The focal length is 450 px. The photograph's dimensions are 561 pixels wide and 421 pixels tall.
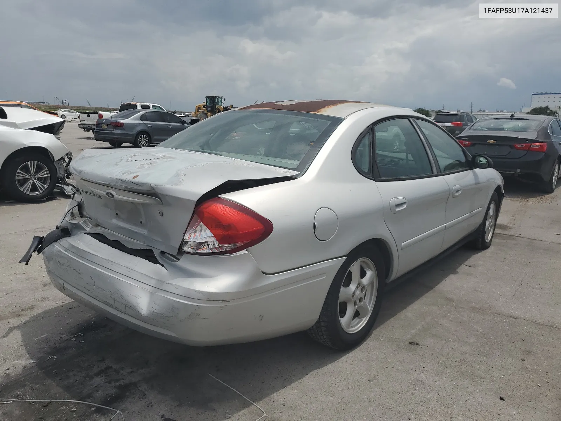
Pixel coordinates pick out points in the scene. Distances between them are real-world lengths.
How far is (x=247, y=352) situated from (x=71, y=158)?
19.6ft

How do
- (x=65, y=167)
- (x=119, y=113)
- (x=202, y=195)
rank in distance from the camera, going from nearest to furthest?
(x=202, y=195) → (x=65, y=167) → (x=119, y=113)

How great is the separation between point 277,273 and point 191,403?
2.70 feet

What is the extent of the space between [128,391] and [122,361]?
12.9 inches

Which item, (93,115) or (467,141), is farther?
(93,115)

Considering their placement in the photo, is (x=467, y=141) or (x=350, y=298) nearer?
(x=350, y=298)

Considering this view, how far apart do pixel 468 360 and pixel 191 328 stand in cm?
180

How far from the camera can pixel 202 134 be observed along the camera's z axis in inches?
134

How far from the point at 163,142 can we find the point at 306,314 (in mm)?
1828

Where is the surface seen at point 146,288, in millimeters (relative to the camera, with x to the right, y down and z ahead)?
(-651, 379, 2191)

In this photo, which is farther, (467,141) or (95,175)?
(467,141)

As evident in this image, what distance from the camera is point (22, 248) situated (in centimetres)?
479

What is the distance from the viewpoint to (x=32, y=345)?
289cm

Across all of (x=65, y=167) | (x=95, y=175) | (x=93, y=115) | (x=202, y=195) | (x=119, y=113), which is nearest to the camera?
(x=202, y=195)

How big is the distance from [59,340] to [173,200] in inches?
58.7

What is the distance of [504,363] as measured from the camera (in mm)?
2814

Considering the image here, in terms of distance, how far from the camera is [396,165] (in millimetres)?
3293

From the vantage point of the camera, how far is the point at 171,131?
57.5 feet

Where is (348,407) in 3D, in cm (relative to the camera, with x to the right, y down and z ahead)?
(35, 103, 235)

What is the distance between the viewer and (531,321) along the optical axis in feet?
11.2

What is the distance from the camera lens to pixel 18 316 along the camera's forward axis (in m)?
3.28

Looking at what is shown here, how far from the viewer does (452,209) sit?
3900 mm

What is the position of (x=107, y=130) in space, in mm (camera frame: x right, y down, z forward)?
(-6156, -2851, 16031)
